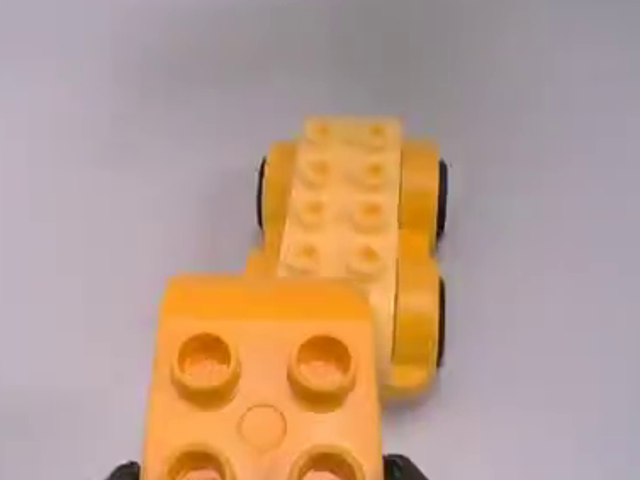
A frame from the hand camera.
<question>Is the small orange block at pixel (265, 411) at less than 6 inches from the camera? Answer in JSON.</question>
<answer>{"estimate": true}</answer>
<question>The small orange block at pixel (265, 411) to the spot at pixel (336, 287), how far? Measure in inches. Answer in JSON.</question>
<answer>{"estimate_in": 1.0}</answer>
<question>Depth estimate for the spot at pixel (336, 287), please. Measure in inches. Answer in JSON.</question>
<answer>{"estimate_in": 4.2}</answer>
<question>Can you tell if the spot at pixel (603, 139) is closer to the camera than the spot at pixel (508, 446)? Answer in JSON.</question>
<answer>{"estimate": false}</answer>
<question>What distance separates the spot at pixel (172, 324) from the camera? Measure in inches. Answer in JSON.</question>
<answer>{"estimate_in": 3.8}</answer>
